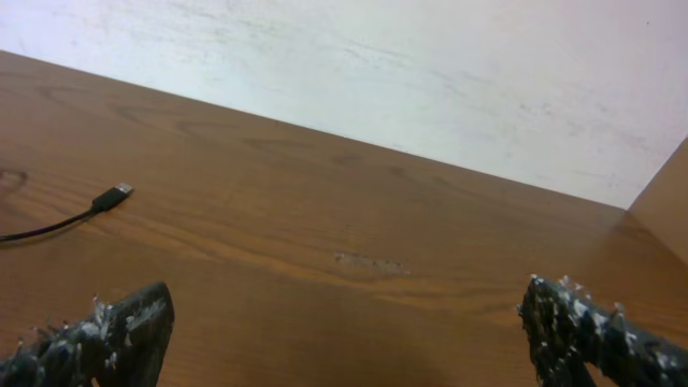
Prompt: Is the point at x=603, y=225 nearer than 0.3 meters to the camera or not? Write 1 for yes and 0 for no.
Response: 0

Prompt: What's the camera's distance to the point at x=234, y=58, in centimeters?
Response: 54.3 centimeters or so.

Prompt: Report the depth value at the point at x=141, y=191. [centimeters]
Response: Around 36.4 centimeters.

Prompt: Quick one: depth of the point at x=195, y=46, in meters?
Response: It's about 0.538 meters away.

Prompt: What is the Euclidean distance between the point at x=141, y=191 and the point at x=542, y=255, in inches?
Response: Close to 18.7 inches.

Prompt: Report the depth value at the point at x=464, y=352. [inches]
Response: Its depth is about 11.4 inches.

